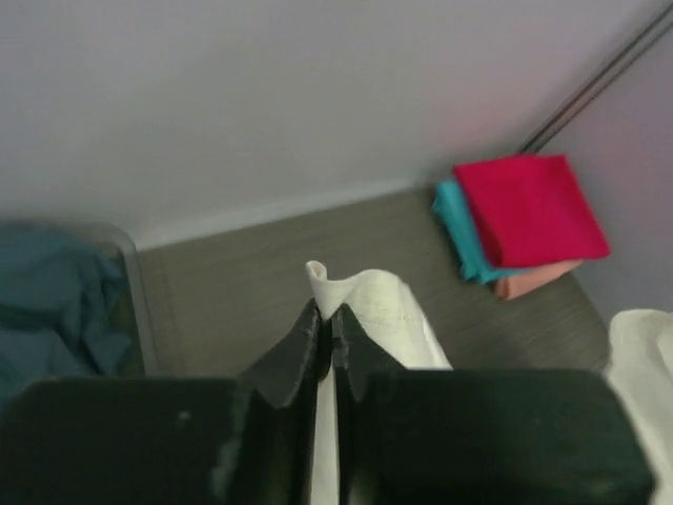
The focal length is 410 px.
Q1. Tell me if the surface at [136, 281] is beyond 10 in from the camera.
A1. Yes

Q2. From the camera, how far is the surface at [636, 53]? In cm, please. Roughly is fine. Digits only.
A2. 65

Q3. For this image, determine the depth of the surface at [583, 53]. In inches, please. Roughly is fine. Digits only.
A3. 25

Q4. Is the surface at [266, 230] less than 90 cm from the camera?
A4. Yes

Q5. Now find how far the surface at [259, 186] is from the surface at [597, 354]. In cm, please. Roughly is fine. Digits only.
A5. 64

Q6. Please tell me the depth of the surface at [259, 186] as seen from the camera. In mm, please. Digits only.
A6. 574

